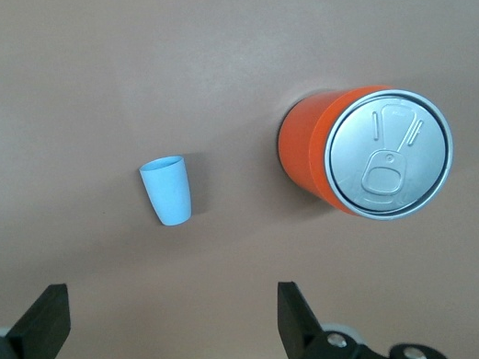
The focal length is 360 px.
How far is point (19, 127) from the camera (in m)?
0.633
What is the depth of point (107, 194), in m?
0.654
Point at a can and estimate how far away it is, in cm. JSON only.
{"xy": [361, 154], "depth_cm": 45.0}
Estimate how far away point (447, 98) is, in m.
0.643
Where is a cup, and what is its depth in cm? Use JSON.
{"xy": [167, 190], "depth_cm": 59.5}
